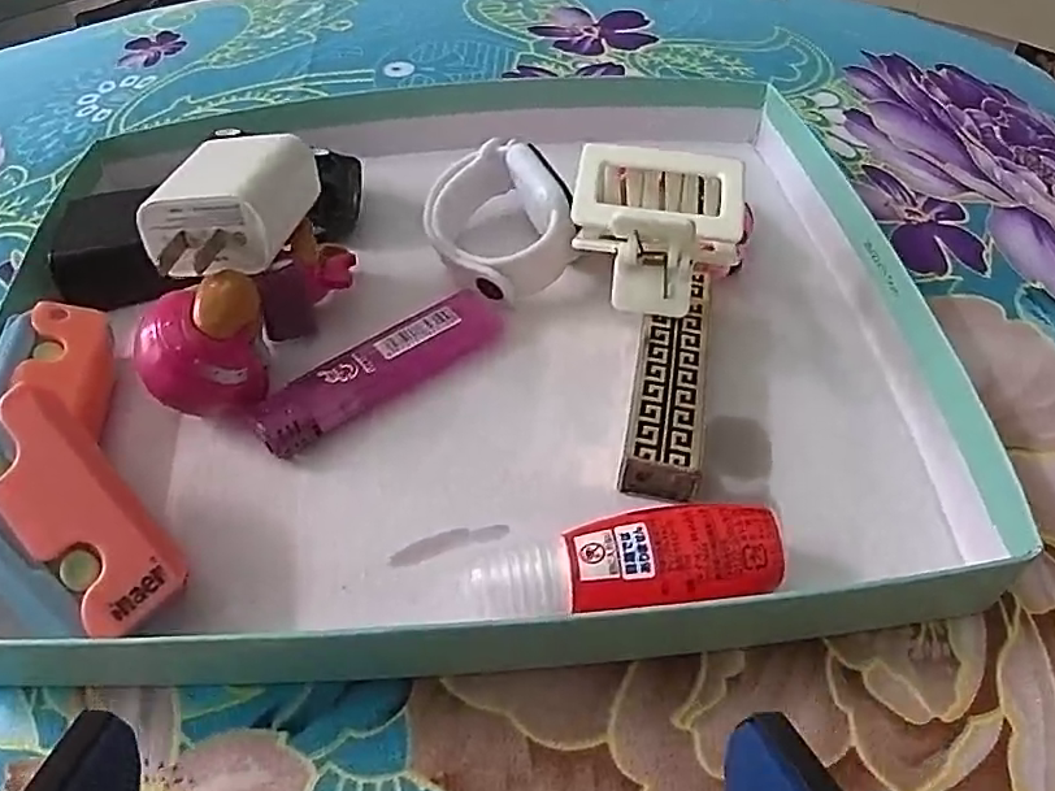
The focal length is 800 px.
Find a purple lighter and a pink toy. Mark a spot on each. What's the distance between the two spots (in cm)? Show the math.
Purple lighter: pixel (386, 372), depth ≈ 22.7 cm
Pink toy: pixel (204, 365), depth ≈ 20.9 cm
Gap across the image ≈ 4.9 cm
Depth gap = 22.7 - 20.9 = 1.8 cm
Total distance = √(gap across the image² + depth gap²) = √(4.9² + 1.8²) = 5.2 cm
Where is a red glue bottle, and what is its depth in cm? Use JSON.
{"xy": [672, 560], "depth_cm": 17.6}
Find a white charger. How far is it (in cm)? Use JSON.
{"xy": [230, 196], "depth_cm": 20.2}
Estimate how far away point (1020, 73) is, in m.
0.36
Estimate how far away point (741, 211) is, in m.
0.21
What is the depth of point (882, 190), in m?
0.28
